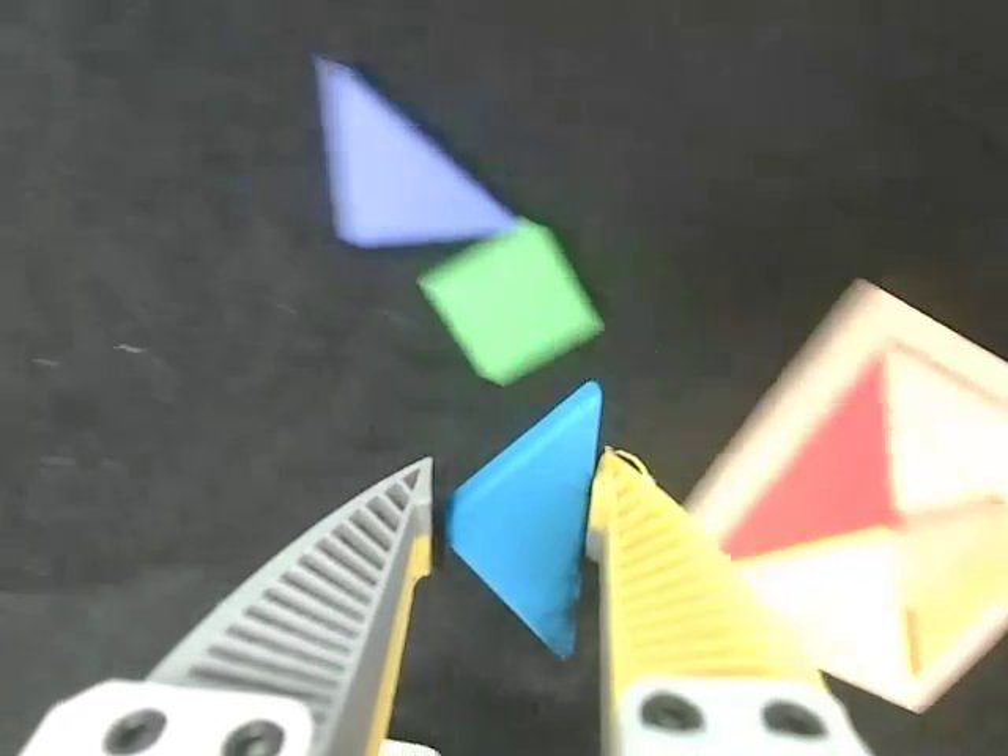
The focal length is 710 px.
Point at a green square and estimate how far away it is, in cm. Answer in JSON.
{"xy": [509, 300], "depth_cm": 20.8}
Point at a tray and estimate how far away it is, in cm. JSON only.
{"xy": [818, 361], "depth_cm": 21.7}
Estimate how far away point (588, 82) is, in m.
0.189
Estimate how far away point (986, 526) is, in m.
0.237
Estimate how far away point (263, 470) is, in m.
0.230
